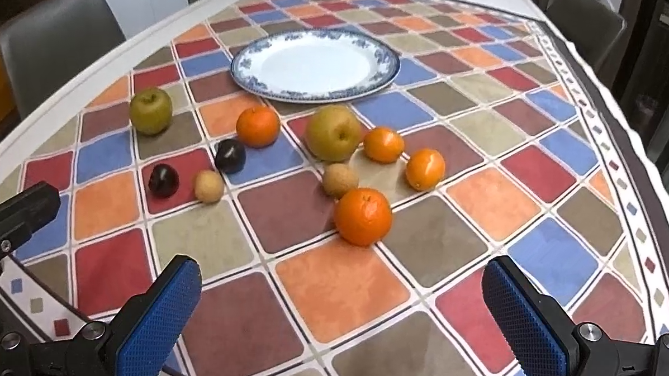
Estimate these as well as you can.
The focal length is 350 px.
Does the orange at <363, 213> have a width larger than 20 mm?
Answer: Yes
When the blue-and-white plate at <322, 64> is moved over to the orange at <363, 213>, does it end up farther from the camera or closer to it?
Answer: Closer
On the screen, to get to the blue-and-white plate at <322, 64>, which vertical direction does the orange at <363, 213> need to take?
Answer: Up
